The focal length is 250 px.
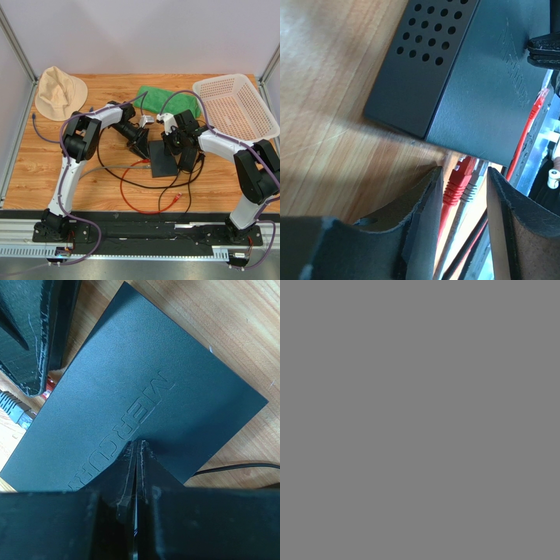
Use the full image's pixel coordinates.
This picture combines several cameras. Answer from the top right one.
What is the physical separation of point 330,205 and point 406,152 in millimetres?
39

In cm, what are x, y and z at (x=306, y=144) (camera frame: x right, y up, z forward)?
(-3.0, -0.1, 7.5)

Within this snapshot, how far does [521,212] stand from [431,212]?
0.116ft

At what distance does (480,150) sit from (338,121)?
7.0 centimetres

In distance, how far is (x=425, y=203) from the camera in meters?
0.092

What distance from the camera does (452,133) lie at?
0.292 ft

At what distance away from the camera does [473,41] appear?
0.078 m

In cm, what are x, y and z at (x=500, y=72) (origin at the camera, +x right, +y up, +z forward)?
(3.6, 3.0, 10.9)

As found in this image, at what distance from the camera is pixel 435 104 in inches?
2.93

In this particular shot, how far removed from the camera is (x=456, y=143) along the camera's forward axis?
0.309ft

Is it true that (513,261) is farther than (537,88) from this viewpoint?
No

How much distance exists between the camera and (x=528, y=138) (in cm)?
39.6

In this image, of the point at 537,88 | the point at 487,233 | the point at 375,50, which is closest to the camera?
the point at 375,50

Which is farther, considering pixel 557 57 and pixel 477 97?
pixel 557 57

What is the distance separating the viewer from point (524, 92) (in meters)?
0.163

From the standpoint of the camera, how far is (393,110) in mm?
81

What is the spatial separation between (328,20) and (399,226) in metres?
0.055

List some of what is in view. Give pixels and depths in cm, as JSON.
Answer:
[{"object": "network switch", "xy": [476, 87], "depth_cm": 9.3}]
